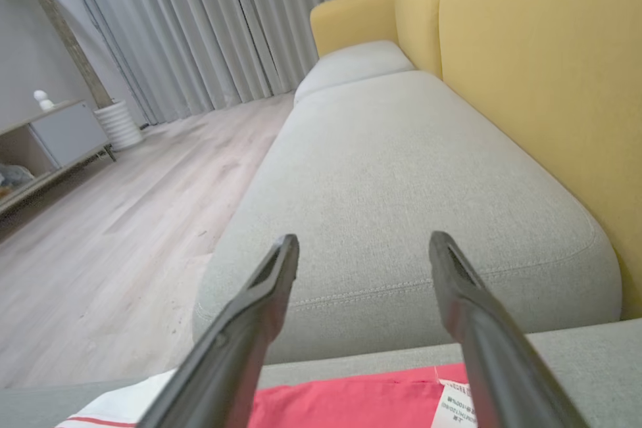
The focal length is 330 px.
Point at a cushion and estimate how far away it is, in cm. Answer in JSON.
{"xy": [389, 167], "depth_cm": 55.3}
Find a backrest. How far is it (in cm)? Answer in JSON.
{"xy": [612, 50], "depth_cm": 36.8}
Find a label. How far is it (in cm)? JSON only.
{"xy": [448, 410], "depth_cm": 21.0}
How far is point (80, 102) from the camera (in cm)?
222.4
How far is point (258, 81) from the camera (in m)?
3.23
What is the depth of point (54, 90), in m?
2.41
